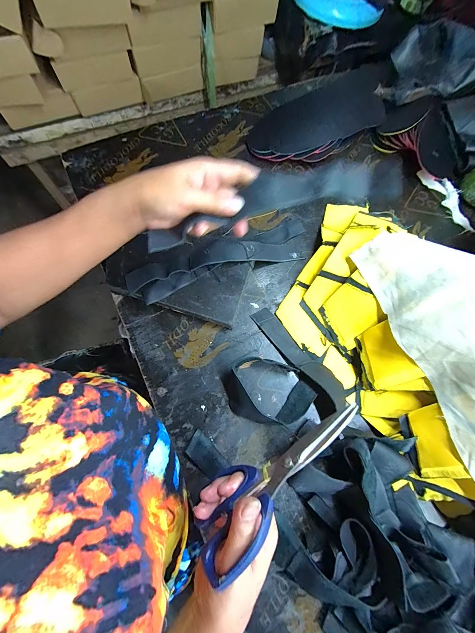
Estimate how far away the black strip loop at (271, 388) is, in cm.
35.3
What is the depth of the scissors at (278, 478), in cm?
24.4
